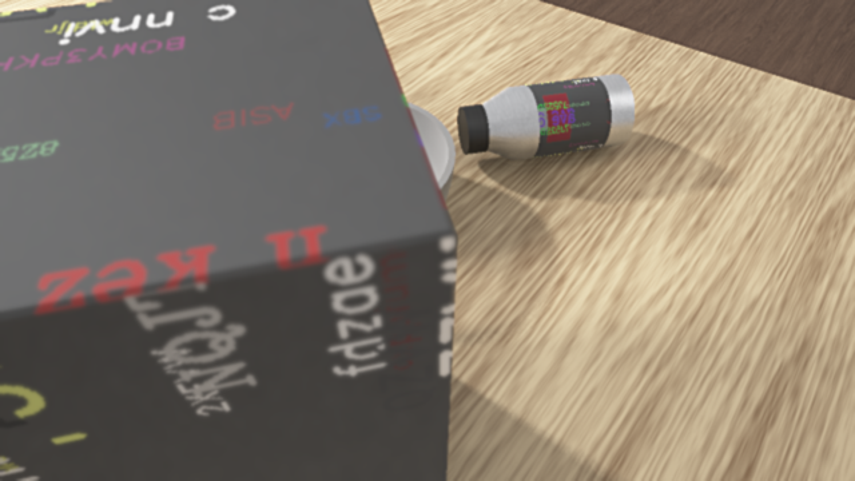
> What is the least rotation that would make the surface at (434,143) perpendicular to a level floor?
approximately 8°
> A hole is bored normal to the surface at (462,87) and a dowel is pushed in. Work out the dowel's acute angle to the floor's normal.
approximately 0°
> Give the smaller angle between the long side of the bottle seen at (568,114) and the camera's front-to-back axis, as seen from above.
approximately 79°
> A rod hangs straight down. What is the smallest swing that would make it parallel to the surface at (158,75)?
approximately 90°
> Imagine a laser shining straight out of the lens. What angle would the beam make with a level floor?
approximately 48°
